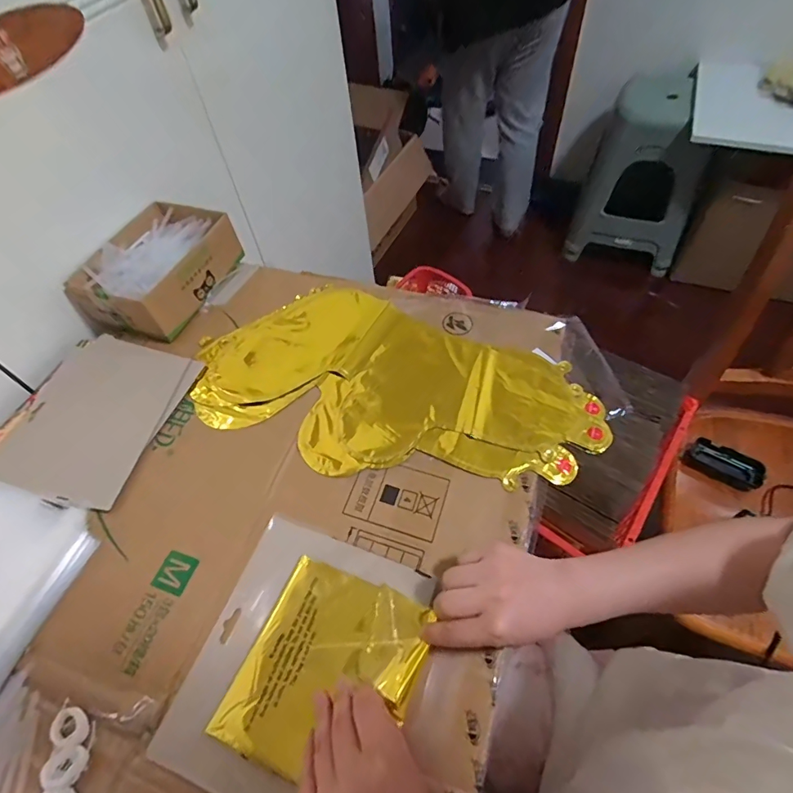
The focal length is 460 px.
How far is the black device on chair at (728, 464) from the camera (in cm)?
79.5
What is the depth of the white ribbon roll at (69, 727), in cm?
34.9
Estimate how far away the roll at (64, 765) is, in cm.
33.5
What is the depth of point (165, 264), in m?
0.58
